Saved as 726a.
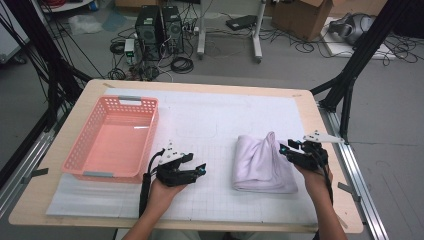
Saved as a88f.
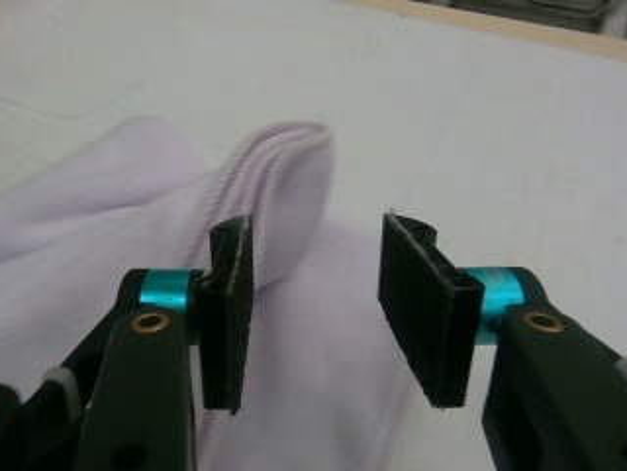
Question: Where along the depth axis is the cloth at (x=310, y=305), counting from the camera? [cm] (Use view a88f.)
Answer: Roughly 18.5 cm.

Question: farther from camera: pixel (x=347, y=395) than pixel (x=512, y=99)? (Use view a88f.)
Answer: No.

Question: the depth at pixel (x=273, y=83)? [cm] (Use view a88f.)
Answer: The depth is 28.9 cm.

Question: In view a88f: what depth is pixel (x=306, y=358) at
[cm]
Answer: Estimated at 17.0 cm.

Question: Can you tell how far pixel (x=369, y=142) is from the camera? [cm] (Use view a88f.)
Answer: The depth is 25.2 cm.

